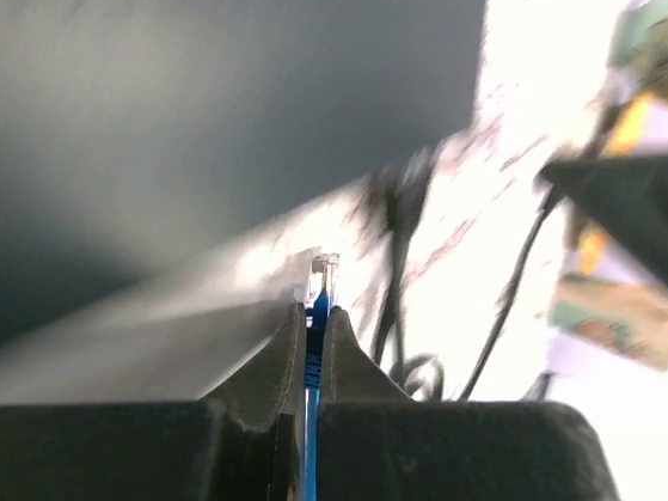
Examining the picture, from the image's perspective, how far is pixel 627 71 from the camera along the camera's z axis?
0.47 metres

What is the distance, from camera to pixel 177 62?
3.87 inches

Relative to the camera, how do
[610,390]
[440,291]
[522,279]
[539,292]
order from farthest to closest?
1. [610,390]
2. [539,292]
3. [522,279]
4. [440,291]

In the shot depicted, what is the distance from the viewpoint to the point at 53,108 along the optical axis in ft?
0.27

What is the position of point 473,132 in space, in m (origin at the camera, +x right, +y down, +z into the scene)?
(0.067, -0.056, 0.222)

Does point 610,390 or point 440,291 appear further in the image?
point 610,390

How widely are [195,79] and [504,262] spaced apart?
10.90 inches

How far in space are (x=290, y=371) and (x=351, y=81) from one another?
0.09 metres

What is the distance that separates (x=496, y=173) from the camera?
26.4 centimetres

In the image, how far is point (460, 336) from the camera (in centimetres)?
30.1

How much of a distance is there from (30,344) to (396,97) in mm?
130

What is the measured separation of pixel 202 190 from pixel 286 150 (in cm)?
2.9

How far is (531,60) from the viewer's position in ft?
0.83

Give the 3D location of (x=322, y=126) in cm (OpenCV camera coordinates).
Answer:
(-0.3, -3.7, 13.9)

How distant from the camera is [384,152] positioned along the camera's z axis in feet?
0.55

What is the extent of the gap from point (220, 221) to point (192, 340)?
0.03m

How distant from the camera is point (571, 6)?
278 millimetres

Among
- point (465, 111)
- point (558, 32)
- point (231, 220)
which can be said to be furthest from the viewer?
point (558, 32)

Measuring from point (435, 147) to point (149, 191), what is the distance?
130 millimetres

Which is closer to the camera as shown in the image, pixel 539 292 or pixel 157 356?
pixel 157 356

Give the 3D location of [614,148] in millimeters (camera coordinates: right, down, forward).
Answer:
(279, -101, 456)

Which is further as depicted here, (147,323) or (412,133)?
(412,133)

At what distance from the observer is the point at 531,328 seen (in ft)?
1.53
